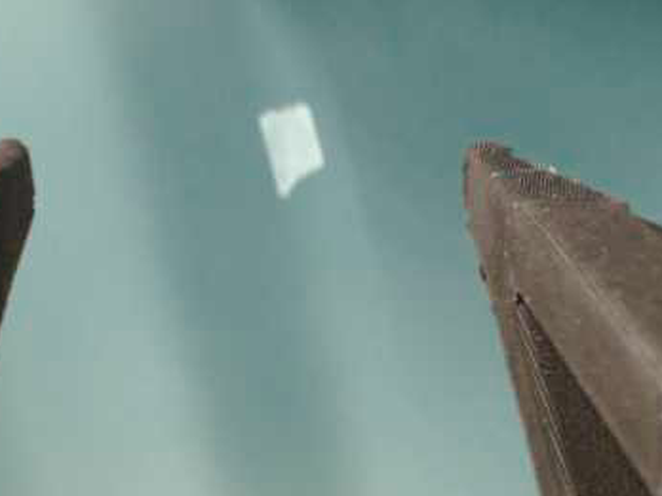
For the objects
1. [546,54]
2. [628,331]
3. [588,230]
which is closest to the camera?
[628,331]

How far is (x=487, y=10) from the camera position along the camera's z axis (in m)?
0.281

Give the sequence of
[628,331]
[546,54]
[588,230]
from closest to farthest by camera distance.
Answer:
[628,331], [588,230], [546,54]

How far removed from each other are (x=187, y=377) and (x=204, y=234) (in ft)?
0.114

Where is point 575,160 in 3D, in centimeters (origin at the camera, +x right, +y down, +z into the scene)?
(5.6, -2.0, 28.3)

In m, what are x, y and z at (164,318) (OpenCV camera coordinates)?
(-0.040, 0.017, 0.296)

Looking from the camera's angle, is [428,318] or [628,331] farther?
[428,318]

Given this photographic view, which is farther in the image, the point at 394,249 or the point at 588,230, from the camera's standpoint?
the point at 394,249

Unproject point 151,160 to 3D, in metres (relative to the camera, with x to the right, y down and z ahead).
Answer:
(-0.043, -0.021, 0.292)

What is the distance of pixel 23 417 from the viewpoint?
303mm

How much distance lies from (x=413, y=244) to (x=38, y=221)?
0.090 m

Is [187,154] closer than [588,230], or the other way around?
[588,230]

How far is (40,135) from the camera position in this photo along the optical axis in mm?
295

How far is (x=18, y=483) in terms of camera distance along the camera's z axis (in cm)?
30.5

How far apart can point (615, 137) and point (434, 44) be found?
1.81 inches

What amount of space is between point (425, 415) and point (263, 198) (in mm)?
64

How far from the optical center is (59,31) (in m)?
0.292

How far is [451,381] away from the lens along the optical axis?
291 mm

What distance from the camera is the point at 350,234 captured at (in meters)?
0.289

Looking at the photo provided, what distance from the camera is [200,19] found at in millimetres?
288

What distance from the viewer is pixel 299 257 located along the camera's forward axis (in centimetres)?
29.1

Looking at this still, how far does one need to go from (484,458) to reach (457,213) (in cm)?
5.8

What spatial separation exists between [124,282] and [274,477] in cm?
5.9
